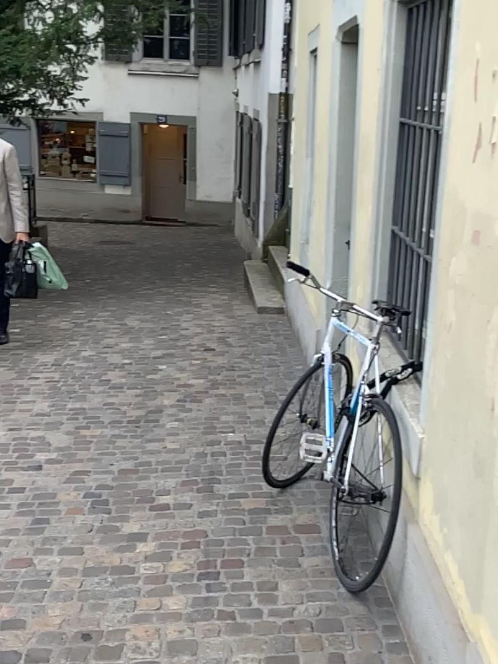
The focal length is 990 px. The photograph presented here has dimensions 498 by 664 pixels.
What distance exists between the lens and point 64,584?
3.44 metres

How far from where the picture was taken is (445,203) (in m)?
2.72

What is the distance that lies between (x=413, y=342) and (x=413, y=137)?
80 centimetres

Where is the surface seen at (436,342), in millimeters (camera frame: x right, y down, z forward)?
(528, 30, 2769)

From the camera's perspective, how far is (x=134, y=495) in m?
4.31

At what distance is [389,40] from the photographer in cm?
409

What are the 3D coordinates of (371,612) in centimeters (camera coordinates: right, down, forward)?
(41, 93, 324)

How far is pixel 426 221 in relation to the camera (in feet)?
12.1

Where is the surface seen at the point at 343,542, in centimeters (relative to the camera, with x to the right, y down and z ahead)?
(34, 76, 354)

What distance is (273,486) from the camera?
440cm

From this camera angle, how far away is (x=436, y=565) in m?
2.68

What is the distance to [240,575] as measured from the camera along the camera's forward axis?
351 cm

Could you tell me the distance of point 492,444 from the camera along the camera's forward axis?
2165mm
